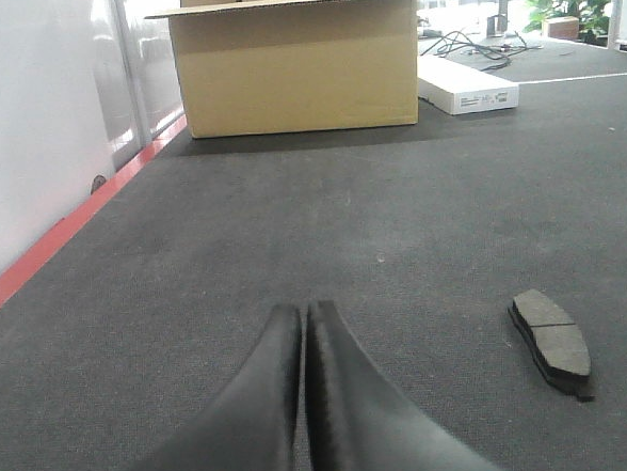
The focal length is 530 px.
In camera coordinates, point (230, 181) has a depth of 32 inches.
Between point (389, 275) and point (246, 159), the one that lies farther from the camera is point (246, 159).
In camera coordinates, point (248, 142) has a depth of 40 inches.
